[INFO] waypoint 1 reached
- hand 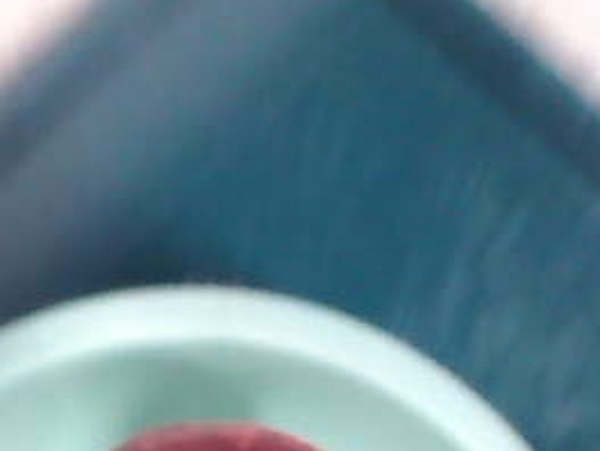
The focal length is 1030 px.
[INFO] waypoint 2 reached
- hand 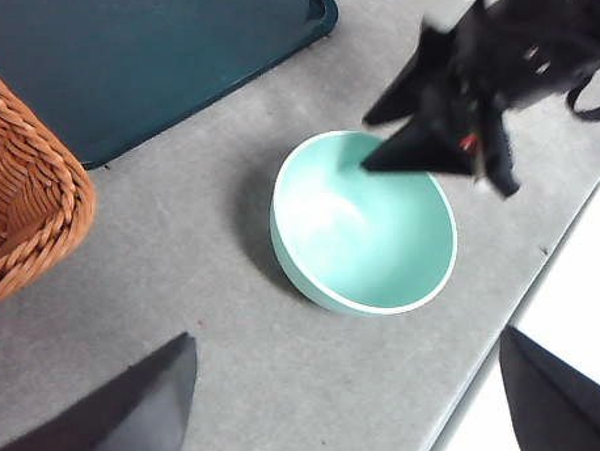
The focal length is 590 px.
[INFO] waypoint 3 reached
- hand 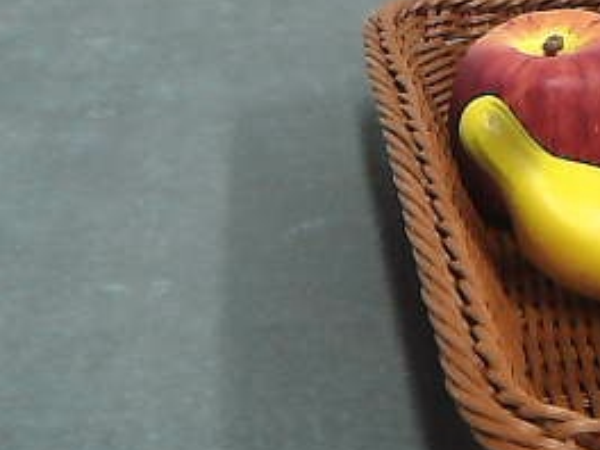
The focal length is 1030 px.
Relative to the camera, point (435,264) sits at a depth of 26.7 centimeters.
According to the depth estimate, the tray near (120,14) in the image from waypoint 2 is 41.7 centimeters from the camera.
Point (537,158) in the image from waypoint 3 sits 30.2 centimeters from the camera.
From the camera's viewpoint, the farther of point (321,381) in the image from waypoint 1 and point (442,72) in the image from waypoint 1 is point (442,72) in the image from waypoint 1.
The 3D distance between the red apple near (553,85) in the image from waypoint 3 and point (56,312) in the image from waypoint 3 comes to 18.3 centimeters.
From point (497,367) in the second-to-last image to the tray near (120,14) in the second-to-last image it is 35.4 centimeters.
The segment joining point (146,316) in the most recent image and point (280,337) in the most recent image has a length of 4.8 centimeters.
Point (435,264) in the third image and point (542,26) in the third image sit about 14.0 centimeters from each other.
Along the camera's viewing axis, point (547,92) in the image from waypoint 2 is 31.0 centimeters out.
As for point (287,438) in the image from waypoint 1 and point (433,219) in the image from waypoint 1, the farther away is point (433,219) in the image from waypoint 1.
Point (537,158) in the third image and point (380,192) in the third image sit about 12.6 centimeters from each other.
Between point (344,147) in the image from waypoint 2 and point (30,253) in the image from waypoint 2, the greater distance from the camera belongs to point (344,147) in the image from waypoint 2.
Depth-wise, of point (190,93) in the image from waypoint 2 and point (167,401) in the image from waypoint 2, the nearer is point (167,401) in the image from waypoint 2.
